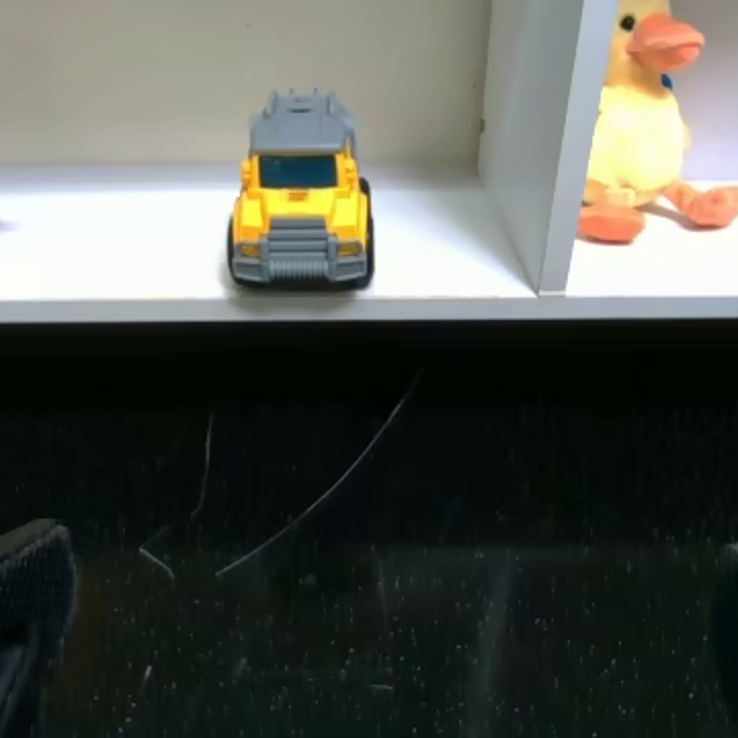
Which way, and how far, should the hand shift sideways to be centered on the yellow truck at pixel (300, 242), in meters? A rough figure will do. left: 0.04 m
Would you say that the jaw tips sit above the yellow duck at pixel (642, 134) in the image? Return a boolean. false
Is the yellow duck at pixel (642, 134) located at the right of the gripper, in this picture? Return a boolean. true
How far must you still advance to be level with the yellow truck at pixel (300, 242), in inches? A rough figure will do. about 7 in
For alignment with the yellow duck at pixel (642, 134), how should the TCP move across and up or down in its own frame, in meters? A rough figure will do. right: 0.13 m and up: 0.03 m
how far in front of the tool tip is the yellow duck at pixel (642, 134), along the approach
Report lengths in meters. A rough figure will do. about 0.29 m
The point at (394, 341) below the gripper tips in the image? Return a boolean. false
